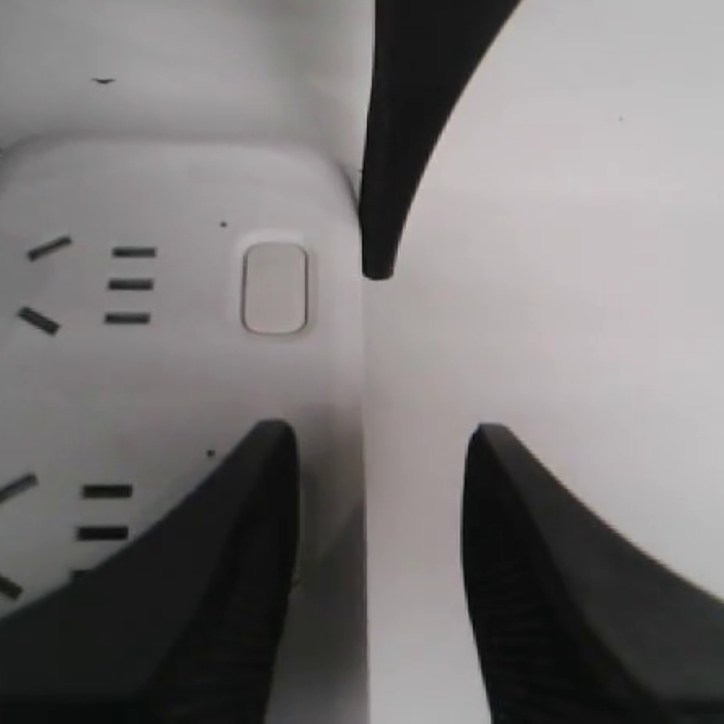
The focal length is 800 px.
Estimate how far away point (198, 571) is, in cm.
7.5
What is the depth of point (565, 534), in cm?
8.4
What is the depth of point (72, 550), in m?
0.13
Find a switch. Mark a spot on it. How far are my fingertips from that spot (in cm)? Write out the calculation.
Where the fingertips would meet: at (380, 524), depth ≈ 12.0 cm
Switch: at (276, 266), depth ≈ 14.8 cm
Ahead = object depth - fingertip depth = 14.8 - 12.0 = 2.8 cm
Right of the fingertips ≈ -1.9 cm
Down from the fingertips ≈ -4.0 cm
Straight-line distance = √(ahead² + right² + down²) = √(2.8² + (-1.9)² + (-4.0)²) = 5.2 cm
